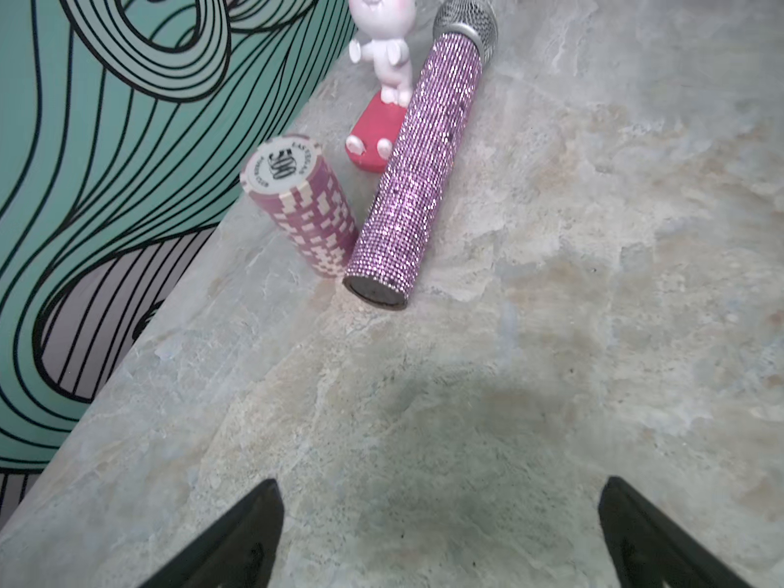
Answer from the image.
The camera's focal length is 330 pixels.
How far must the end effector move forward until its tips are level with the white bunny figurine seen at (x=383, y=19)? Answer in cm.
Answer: 21.0 centimeters
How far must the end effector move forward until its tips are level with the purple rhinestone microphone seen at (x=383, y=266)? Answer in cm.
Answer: 9.8 centimeters
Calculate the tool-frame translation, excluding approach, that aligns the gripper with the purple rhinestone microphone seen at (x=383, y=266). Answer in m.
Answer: 0.030 meters to the left; 0.025 meters up
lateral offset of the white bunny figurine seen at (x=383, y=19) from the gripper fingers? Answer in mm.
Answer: 38 millimeters to the left
